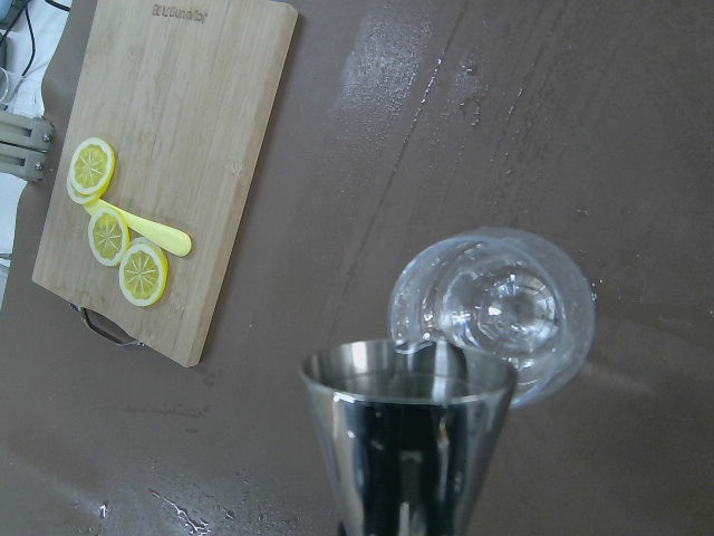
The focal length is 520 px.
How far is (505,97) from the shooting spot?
0.367 metres

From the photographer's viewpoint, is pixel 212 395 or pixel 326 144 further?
pixel 212 395

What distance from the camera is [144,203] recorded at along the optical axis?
49.3 centimetres

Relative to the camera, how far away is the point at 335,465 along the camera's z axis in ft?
0.515

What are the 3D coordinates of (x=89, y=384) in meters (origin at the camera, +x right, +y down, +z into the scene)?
(-0.284, 0.121, 0.549)

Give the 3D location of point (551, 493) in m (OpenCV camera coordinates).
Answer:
(0.131, 0.150, 0.351)

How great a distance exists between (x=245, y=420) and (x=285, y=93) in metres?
0.288

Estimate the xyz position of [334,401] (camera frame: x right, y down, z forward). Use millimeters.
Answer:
(-7, 38, 151)

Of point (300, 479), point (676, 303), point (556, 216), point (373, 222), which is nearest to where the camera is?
point (676, 303)

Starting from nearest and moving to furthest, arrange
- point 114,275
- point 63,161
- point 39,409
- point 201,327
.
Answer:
point 201,327
point 114,275
point 63,161
point 39,409

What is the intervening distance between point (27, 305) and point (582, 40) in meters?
0.618

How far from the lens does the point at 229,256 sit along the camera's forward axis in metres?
0.466

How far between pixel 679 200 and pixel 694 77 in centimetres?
7.6

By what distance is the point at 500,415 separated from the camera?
160 millimetres

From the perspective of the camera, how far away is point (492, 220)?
1.212 feet

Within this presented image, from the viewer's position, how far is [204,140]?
46.4 cm

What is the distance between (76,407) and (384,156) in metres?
0.429

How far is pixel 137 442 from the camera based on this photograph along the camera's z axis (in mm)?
518

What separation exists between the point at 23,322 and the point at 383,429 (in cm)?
60.1

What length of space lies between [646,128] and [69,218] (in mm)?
528

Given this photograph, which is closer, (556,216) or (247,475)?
(556,216)

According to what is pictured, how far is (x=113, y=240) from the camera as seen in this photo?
0.499 m
